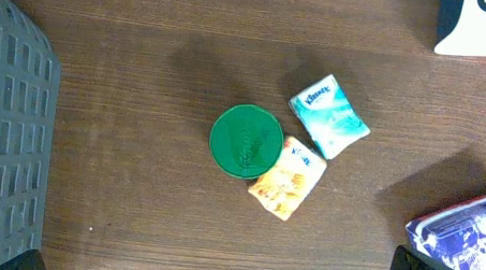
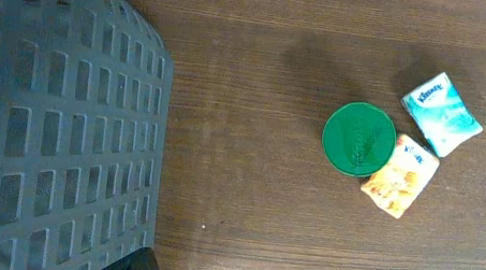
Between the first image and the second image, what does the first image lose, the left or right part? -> left
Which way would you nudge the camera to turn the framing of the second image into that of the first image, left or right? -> right
